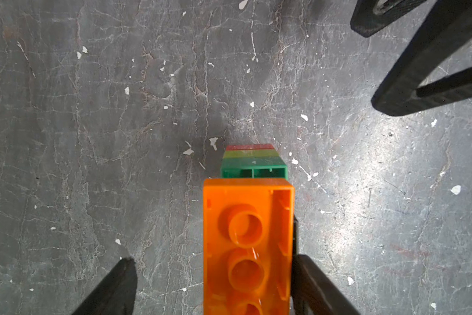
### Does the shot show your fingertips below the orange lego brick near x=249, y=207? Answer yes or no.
Yes.

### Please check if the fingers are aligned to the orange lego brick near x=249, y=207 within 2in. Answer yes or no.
Yes.

